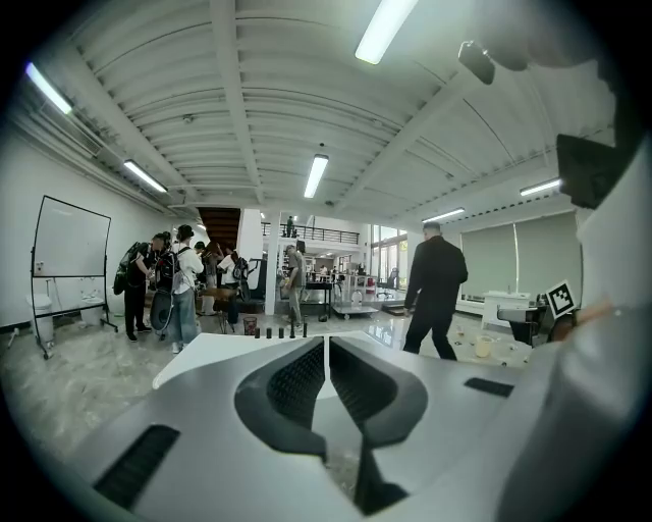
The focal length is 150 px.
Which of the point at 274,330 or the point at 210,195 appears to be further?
the point at 210,195

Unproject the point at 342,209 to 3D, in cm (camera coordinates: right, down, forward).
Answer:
(46.8, -143.3, 421.9)

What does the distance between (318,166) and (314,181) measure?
41.2 cm

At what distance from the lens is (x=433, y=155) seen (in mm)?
1726

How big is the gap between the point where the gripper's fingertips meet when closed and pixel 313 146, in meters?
2.467

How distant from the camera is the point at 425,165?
199.3 cm

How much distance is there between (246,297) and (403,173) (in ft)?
12.916

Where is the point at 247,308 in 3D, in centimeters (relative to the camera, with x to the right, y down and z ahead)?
(-192.1, 117.8, 339.6)

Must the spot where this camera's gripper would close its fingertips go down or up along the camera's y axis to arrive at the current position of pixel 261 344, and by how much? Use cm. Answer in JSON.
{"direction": "down", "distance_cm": 62.6}

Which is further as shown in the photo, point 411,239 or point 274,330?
point 411,239

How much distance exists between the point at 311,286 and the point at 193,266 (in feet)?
7.983

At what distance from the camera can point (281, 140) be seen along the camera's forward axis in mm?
1778

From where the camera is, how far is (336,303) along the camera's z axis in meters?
4.025

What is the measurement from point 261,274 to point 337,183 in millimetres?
2940

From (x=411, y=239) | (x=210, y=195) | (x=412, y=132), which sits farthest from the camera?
(x=411, y=239)

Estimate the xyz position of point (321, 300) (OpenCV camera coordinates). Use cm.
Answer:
(-13.0, 107.8, 401.5)

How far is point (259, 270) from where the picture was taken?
390.5 cm

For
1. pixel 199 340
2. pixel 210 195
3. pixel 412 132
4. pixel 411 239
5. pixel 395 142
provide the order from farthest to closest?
pixel 411 239 → pixel 210 195 → pixel 395 142 → pixel 412 132 → pixel 199 340

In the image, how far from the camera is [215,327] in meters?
2.344

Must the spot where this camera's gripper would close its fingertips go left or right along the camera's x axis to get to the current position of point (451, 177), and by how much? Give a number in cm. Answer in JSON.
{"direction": "right", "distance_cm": 224.6}

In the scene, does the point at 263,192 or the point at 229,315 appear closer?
the point at 229,315

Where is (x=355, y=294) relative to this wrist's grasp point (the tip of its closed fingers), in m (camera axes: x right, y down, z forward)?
(0.737, 0.836, 3.780)

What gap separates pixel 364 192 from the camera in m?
3.182

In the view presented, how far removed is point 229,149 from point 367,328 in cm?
409.7

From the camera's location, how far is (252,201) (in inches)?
138.75

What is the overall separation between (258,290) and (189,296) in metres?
2.420

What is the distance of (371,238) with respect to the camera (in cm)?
595.4
